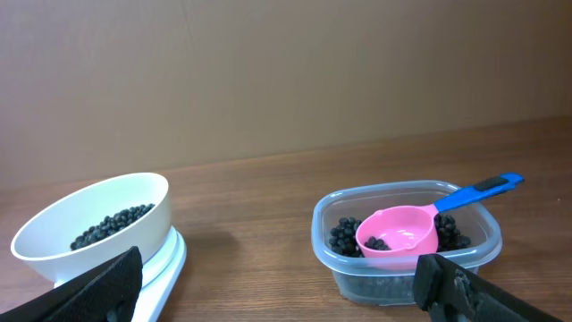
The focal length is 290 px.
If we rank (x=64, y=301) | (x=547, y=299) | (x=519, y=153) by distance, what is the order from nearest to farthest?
(x=64, y=301) < (x=547, y=299) < (x=519, y=153)

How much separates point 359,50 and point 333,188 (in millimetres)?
266

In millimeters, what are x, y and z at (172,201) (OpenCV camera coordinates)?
(-204, 77, 535)

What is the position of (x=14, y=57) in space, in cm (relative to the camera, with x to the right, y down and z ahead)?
(-55.9, -21.4, 59.9)

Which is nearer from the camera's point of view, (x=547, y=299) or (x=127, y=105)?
(x=547, y=299)

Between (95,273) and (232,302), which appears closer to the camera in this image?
(95,273)

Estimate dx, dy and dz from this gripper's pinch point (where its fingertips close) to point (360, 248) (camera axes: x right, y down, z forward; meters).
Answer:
(0.074, 0.049, 0.180)

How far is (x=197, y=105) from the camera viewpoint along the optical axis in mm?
613

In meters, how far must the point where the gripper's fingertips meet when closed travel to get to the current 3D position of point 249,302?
0.244

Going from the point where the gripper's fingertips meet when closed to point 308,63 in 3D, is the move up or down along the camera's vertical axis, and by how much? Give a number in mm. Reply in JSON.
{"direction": "up", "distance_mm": 222}

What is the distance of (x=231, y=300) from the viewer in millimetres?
313

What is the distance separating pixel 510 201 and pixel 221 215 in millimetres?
407

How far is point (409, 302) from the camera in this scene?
0.873 ft

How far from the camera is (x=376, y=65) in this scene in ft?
1.804

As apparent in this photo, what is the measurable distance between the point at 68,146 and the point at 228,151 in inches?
15.24

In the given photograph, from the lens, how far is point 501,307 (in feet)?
0.204

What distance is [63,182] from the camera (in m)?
0.725

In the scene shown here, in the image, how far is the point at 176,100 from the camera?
61.2 centimetres

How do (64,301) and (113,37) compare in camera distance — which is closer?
(64,301)

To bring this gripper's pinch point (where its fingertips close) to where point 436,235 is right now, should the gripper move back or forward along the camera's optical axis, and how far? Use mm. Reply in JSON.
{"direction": "forward", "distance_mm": 159}

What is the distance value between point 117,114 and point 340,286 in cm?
59.4

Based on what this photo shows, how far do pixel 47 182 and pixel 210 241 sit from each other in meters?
0.593

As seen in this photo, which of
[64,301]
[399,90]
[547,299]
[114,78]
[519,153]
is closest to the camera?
[64,301]

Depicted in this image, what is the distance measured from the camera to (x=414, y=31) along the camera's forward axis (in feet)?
1.705

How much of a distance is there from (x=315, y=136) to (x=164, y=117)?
1.085 feet

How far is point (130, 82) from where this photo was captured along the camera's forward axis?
603 millimetres

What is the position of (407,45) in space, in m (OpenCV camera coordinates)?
(0.228, -0.212, 0.530)
